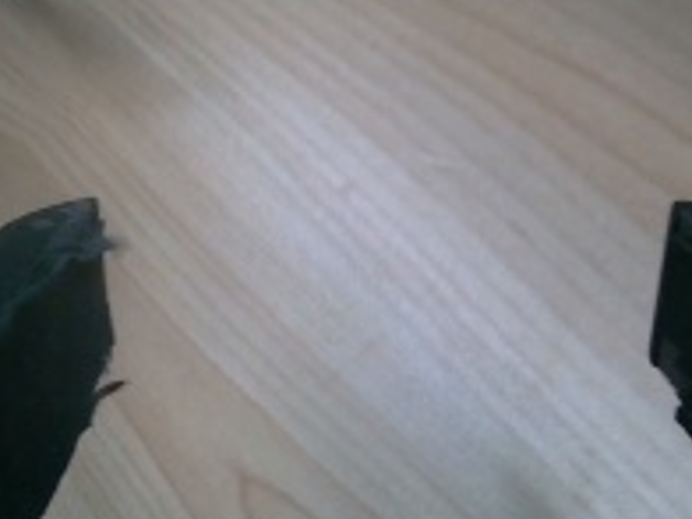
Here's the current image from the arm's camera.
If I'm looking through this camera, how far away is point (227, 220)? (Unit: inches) Maybe 7.2 in.
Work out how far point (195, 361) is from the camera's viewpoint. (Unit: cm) Maybe 16.8 cm.
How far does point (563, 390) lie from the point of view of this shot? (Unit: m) Estimated at 0.158 m.
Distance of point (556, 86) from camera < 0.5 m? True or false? True
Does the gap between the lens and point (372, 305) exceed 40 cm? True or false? False
